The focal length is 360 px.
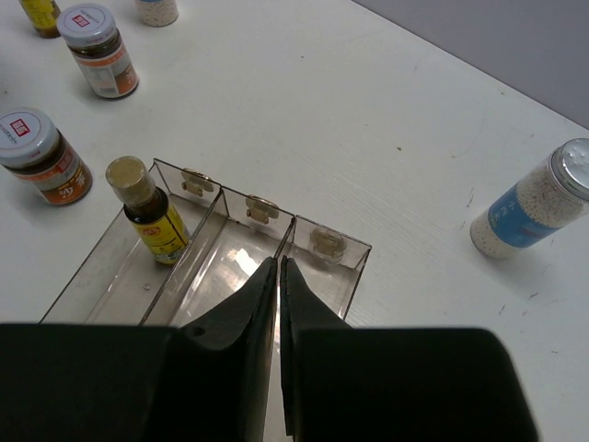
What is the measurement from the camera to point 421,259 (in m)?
0.410

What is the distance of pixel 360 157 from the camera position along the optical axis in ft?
1.530

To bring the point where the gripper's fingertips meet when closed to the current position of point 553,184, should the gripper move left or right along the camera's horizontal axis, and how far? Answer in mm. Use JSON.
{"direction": "right", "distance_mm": 227}

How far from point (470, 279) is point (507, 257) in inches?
2.04

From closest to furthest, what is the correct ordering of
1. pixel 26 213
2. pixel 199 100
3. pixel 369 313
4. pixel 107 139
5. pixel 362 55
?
1. pixel 369 313
2. pixel 26 213
3. pixel 107 139
4. pixel 199 100
5. pixel 362 55

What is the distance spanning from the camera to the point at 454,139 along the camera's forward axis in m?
0.490

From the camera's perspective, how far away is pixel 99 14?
1.359ft

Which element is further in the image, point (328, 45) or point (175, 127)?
point (328, 45)

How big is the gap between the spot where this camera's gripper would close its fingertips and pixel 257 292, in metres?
0.044

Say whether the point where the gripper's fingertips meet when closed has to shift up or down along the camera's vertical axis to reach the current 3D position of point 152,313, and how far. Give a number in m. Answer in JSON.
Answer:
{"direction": "down", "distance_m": 0.060}

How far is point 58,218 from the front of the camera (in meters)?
0.404

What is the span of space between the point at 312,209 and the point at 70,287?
0.848ft

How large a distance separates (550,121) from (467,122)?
5.04 inches

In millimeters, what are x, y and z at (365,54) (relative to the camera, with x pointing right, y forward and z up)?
(109, 551, 264)

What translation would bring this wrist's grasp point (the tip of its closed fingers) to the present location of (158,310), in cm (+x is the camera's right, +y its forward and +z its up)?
(-11.8, 18.0, -6.1)

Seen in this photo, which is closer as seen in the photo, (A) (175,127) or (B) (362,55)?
(A) (175,127)

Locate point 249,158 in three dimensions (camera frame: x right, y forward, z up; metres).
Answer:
(-0.057, 0.455, 0.085)

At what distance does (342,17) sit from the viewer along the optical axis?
58.7 cm

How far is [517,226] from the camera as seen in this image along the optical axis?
1.169 feet

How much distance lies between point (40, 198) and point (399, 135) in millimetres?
452

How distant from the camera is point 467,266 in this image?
0.410 meters

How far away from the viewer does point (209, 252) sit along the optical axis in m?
0.397

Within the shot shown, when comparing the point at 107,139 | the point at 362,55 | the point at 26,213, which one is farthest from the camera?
the point at 362,55

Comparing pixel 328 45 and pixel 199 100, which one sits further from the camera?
pixel 328 45

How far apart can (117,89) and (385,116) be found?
36.0cm

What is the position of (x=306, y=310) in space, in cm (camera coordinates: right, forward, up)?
(0.3, 9.1, -2.1)

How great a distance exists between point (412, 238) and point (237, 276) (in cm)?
20.6
